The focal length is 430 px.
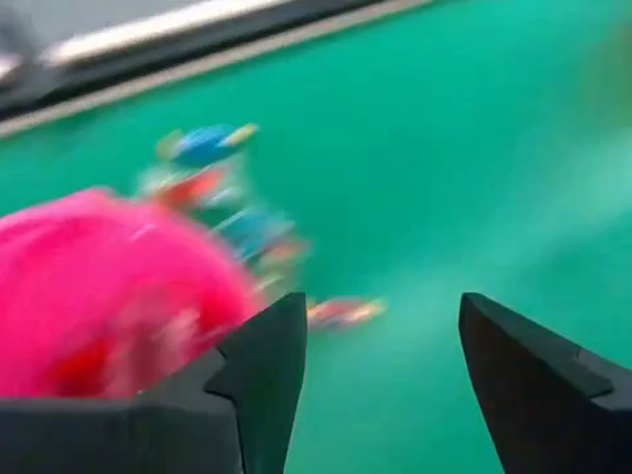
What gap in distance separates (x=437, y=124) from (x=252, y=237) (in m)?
0.19

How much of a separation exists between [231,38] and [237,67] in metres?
0.02

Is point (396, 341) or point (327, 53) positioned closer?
point (396, 341)

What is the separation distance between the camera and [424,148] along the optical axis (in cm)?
35.3

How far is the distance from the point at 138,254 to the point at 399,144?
0.745ft

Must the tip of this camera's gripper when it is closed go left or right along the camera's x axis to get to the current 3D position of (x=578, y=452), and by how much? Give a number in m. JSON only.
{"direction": "right", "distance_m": 0.019}

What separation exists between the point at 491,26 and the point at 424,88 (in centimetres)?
10.8

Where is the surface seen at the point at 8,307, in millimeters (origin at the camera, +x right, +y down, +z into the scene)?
(-136, 31, 198)

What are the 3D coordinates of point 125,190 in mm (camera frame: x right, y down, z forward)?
(-131, -32, 307)

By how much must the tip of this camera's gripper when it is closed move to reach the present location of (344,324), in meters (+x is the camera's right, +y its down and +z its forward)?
(0.002, 0.043, 0.199)

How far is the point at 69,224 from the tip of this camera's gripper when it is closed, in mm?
154

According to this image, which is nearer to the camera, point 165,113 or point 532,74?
point 165,113

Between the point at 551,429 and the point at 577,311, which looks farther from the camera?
the point at 577,311

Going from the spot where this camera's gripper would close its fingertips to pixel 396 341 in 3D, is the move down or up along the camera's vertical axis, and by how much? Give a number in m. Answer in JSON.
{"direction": "down", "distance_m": 0.057}

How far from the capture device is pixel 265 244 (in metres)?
0.31

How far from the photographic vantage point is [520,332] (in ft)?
0.26

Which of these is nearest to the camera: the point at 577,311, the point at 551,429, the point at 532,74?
the point at 551,429

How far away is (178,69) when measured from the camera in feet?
1.10

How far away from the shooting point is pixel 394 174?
343 mm

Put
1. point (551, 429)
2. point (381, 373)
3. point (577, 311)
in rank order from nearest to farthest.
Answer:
point (551, 429) < point (381, 373) < point (577, 311)

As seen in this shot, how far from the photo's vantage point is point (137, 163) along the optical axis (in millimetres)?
313

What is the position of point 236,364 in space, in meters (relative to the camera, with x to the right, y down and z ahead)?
(-0.012, 0.020, 0.069)

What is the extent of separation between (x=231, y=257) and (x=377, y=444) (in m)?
0.17

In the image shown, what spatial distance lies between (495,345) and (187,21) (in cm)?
34.0

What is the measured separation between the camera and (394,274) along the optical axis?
12.68 inches

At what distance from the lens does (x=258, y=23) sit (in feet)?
1.14

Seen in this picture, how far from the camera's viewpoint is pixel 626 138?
1.284ft
